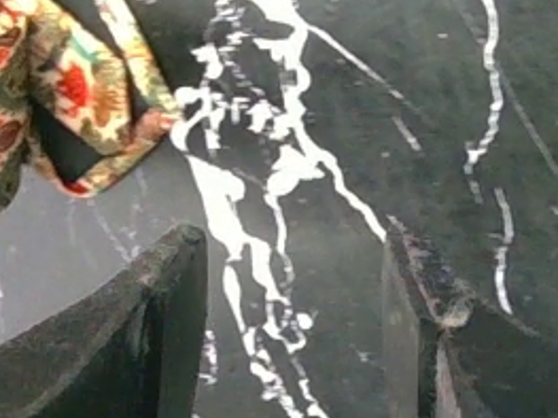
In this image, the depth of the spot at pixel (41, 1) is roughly 269 mm.
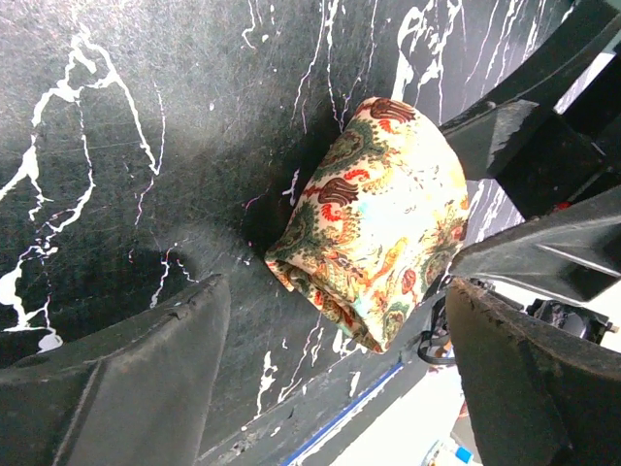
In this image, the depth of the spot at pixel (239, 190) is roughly 156 mm.
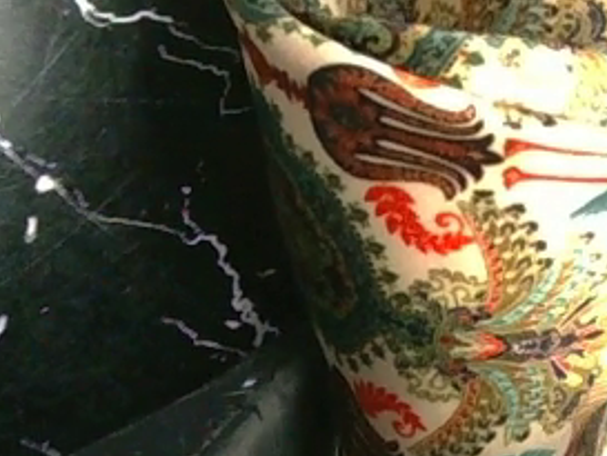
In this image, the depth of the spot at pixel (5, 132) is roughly 114 mm.
